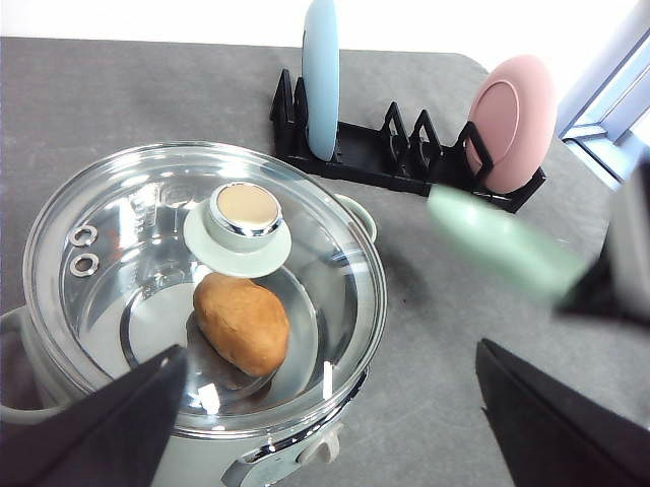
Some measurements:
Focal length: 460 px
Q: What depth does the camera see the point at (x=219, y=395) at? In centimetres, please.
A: 37.8cm
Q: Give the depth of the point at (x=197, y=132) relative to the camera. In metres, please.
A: 0.622m
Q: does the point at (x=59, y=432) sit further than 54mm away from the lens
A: yes
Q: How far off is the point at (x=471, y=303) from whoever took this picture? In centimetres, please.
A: 59.3cm
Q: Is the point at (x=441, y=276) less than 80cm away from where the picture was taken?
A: yes
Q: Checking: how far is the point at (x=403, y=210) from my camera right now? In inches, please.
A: 26.3in
